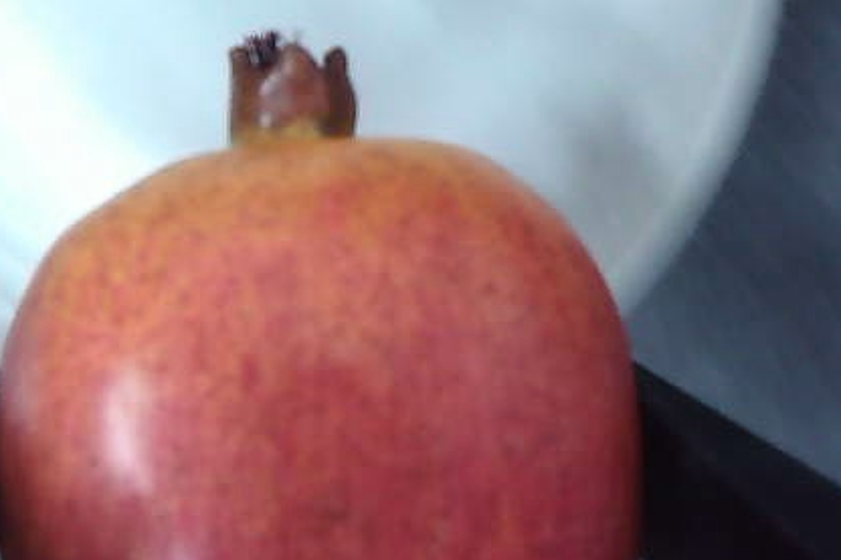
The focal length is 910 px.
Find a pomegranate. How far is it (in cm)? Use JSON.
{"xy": [318, 417], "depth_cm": 8.1}
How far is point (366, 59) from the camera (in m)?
0.184
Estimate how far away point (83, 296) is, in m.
0.092
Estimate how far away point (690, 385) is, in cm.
18.3
